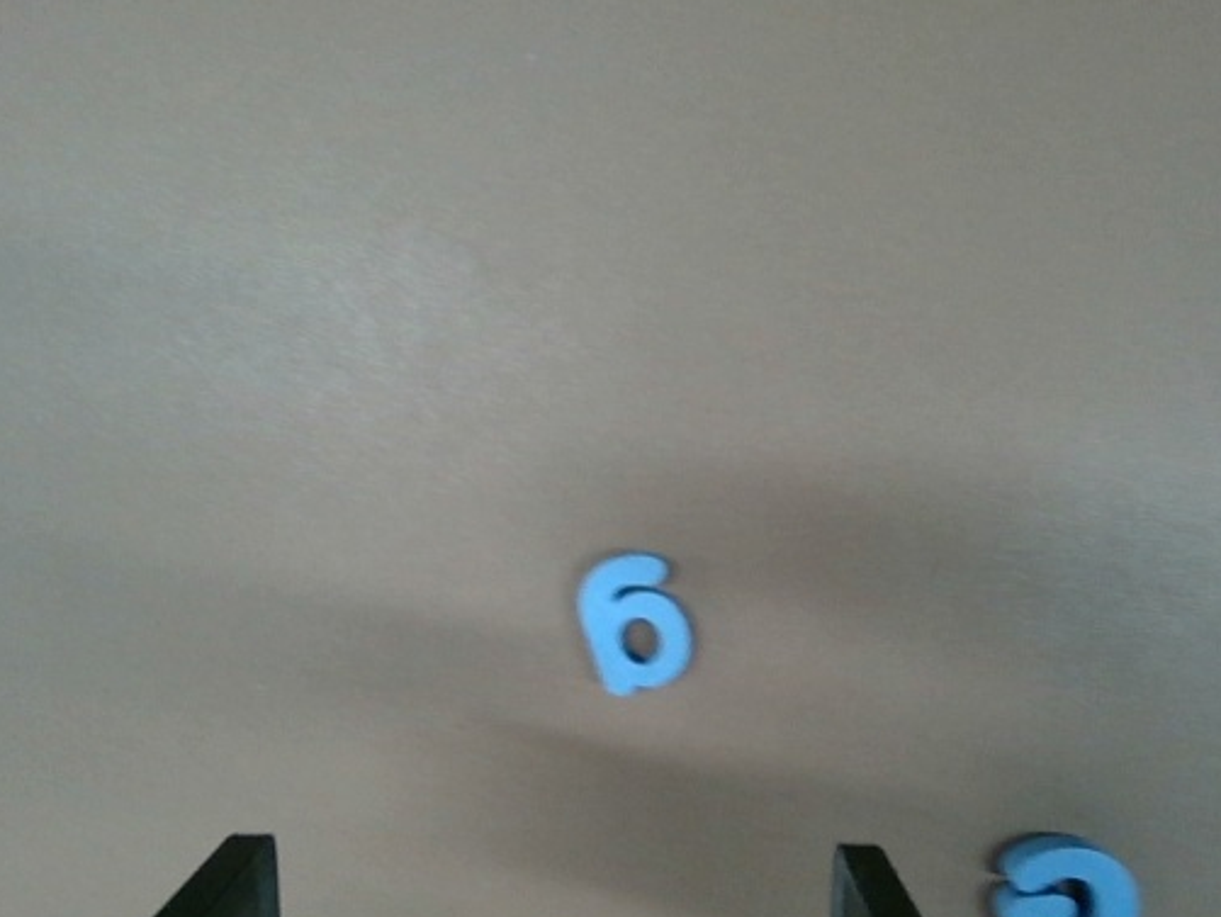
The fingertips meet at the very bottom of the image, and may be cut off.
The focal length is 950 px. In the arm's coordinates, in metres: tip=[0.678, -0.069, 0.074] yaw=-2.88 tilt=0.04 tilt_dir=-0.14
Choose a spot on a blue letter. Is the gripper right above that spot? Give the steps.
Blue letter: pixel (621, 594)
Where the gripper would land: (588, 751)
Gap right in the picture ≈ 0.009 m
Gap up in the picture ≈ 0.041 m
Picture right, in the arm's axes = (cos(yaw), sin(yaw)) = (cos(-2.88), sin(-2.88)) = (-0.966, -0.259)
Picture up, in the arm's axes = (-sin(yaw), cos(yaw)) = (0.259, -0.966)
Move = gap right × picture right + gap up × picture up = 0.009 × (-0.966, -0.259) + 0.041 × (0.259, -0.966) = (0.002, -0.042) m
New position = tip + move = (0.678, -0.069) + (0.002, -0.042) = (0.680, -0.111) m
Distance to move = √(0.002² + (-0.042)²) = 0.042 m
Lined up (within 0.02 m)? 0.042 ≥ 0.02, so no
